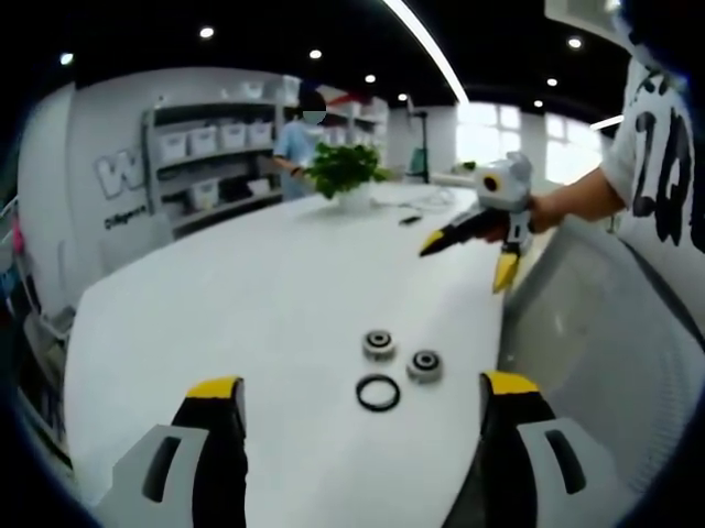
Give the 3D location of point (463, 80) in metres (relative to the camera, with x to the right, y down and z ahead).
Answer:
(2.078, -3.765, 3.160)

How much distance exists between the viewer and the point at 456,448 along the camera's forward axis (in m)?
0.155

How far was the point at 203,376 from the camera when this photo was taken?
233 mm

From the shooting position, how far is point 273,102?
1940 millimetres

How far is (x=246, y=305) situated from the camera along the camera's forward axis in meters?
0.383

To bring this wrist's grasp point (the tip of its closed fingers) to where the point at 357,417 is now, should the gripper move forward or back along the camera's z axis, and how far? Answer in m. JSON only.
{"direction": "forward", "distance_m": 0.084}

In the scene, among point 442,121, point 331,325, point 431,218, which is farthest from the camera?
point 442,121

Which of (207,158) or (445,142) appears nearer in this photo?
(207,158)

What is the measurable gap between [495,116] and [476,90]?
0.678 meters

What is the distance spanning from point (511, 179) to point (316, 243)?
0.519 m

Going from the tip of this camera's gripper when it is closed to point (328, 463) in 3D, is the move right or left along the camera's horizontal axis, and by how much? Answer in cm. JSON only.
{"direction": "left", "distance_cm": 3.0}

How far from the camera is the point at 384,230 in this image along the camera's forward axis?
72.8 cm

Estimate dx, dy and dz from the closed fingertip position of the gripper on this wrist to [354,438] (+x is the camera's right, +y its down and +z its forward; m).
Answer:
(-0.007, 0.098, 0.063)

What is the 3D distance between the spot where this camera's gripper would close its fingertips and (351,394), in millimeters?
134

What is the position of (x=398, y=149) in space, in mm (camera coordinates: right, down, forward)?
(895, -2733, 4731)

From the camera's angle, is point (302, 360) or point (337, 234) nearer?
point (302, 360)

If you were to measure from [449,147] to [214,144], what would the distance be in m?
4.409

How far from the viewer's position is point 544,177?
332.3cm

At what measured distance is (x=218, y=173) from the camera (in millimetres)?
2179

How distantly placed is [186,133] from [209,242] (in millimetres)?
1595

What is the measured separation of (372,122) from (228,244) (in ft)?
13.623

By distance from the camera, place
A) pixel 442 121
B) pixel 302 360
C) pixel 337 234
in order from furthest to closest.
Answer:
pixel 442 121
pixel 337 234
pixel 302 360

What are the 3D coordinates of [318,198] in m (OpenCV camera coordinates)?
(-0.249, -0.454, 1.420)

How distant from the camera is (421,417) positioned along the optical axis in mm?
193

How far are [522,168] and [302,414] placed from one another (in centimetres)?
39.3

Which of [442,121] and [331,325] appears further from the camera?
[442,121]

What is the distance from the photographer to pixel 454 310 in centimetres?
34.6
